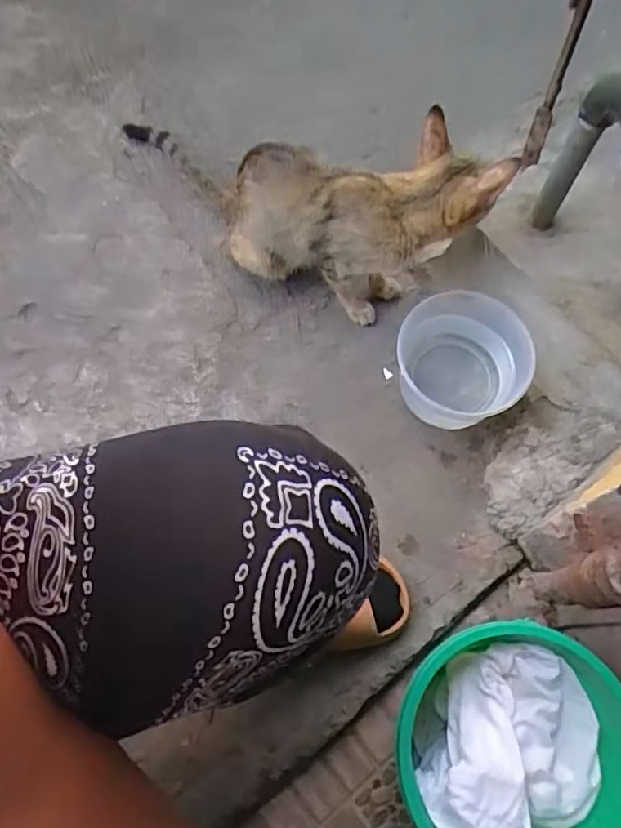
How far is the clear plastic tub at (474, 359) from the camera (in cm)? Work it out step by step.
Opposite edges: (459, 289), (459, 430)
True size: about 15.6 cm
Apparent size = 430 - 289 = 141 px
Focal length: about 620 px
Depth = focal length * true size / apparent size = 620 * 15.6 / 141 = 68.6 cm
